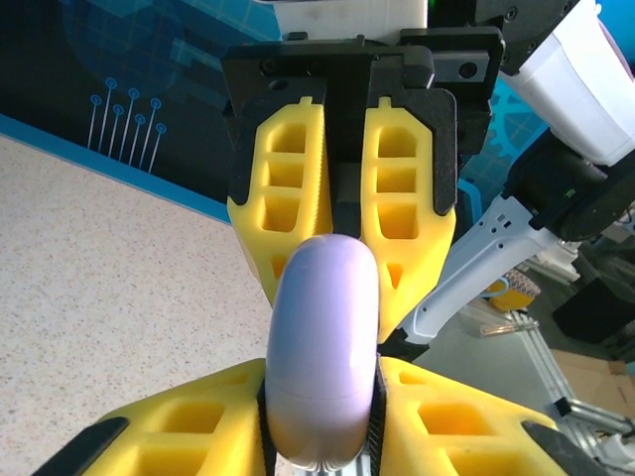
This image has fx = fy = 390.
> Is the distance from the camera to pixel <495, 178> smaller than the distance from the camera to pixel <527, 353>? Write 1 for yes and 0 for no.
1
> Is the distance from the camera to pixel <507, 302> smaller than the distance from the camera to pixel <593, 355>? Write 1 for yes and 0 for no.
1
> Is the distance from the camera to pixel <331, 250> smaller than the distance from the camera to pixel <93, 384>? Write 1 for yes and 0 for no.
1
